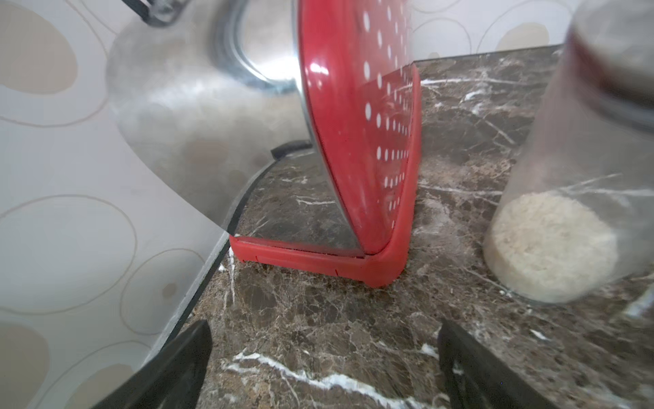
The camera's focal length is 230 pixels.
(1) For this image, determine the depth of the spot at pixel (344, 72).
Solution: Roughly 88 millimeters.
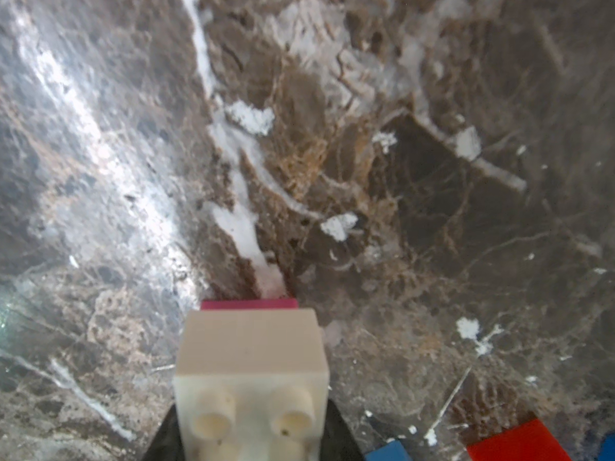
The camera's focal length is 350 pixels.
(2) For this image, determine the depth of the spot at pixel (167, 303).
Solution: Roughly 107 millimeters.
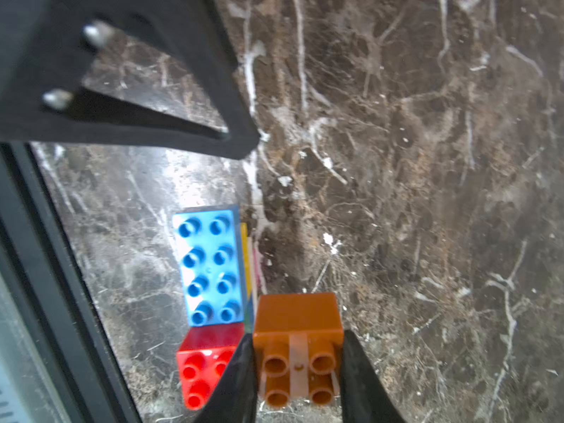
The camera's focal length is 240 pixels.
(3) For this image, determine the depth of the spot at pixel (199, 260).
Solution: Roughly 132 millimeters.
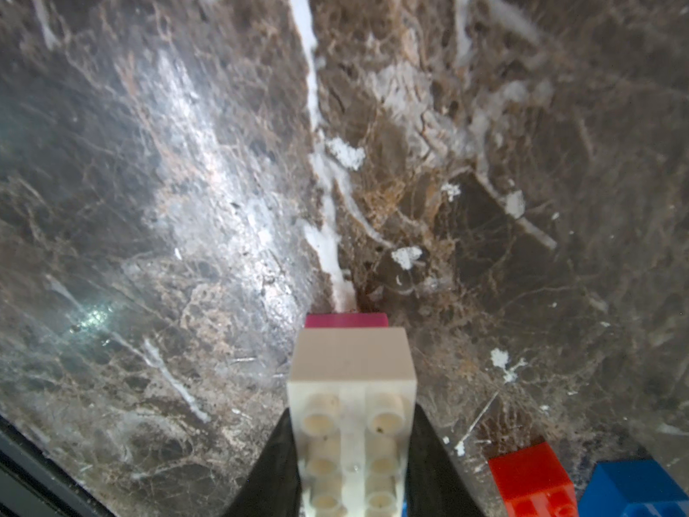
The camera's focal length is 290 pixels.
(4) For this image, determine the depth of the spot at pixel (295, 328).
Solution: Roughly 116 millimeters.
